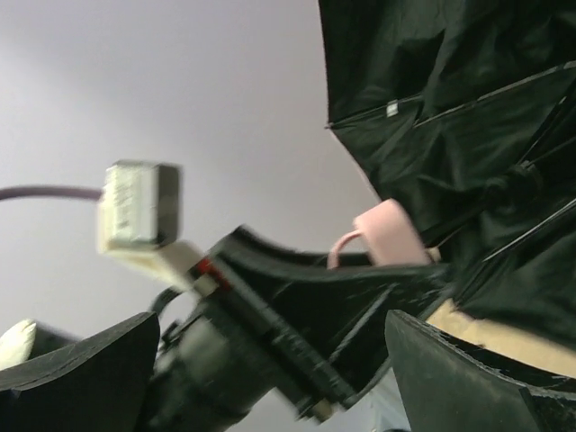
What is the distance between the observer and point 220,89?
671 millimetres

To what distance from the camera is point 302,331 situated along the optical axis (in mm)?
183

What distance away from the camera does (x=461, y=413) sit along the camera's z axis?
8.7 centimetres

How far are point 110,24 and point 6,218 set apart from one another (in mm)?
357

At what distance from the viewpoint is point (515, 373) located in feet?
0.277

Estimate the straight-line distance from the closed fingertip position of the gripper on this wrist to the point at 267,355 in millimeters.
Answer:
43

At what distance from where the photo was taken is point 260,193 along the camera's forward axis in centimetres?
68.2

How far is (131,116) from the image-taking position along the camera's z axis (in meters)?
0.640

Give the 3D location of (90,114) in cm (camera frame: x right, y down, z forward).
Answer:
(-32.4, -16.6, 62.7)

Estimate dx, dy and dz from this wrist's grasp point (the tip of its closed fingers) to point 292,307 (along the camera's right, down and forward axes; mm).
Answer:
(9, 5, 38)

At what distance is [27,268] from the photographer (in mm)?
603

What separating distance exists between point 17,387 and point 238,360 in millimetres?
130

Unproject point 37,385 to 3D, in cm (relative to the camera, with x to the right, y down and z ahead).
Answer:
(-4.7, 3.2, 7.1)

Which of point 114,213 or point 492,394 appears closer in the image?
point 492,394

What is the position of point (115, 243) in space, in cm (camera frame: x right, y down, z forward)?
(-7.9, 1.3, 17.6)

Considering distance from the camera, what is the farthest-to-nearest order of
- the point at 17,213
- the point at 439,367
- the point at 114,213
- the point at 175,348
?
the point at 17,213 → the point at 175,348 → the point at 114,213 → the point at 439,367

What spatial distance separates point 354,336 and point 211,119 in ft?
1.820

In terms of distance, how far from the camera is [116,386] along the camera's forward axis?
0.104 m

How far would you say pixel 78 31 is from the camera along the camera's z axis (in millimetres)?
627

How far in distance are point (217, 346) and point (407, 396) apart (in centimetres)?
10.1

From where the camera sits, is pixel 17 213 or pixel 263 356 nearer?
pixel 263 356

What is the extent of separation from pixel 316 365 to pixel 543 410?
12.7 cm

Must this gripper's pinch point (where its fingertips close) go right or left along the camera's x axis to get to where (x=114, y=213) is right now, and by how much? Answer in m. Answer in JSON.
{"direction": "left", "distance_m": 0.074}

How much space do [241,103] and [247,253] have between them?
536 millimetres

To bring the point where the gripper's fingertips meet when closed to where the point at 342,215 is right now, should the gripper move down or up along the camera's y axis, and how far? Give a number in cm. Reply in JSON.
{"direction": "up", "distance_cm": 3.8}

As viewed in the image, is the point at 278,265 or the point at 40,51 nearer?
the point at 278,265

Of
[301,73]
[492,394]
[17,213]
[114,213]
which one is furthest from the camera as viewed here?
[301,73]
